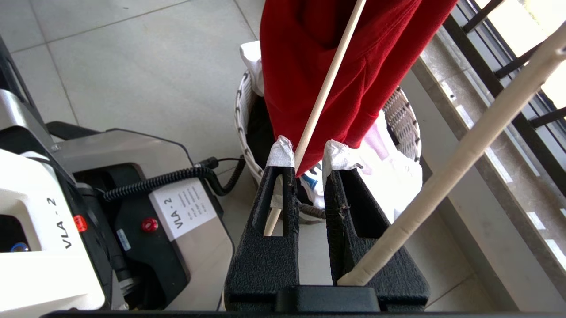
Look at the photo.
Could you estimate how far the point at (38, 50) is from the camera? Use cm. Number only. 88.2
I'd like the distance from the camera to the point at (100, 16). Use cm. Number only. 93.9
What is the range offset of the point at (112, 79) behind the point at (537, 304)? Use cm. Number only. 17.8
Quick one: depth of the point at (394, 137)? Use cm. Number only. 62.2
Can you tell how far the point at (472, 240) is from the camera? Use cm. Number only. 80.9
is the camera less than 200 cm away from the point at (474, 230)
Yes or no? Yes.
